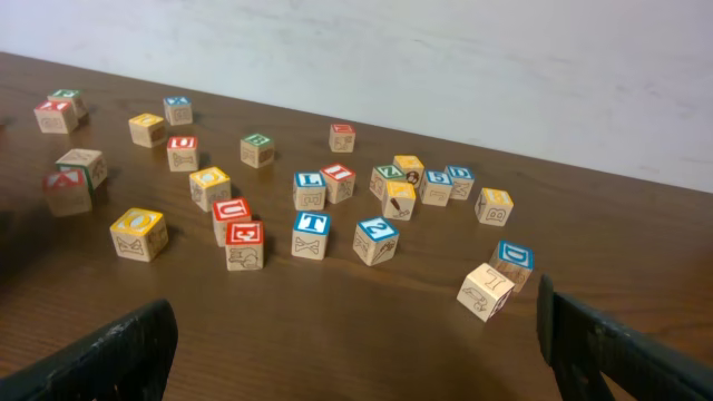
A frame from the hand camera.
<question>Quick check: the pale block at (494, 205) wider than 8.3 cm?</question>
<answer>no</answer>
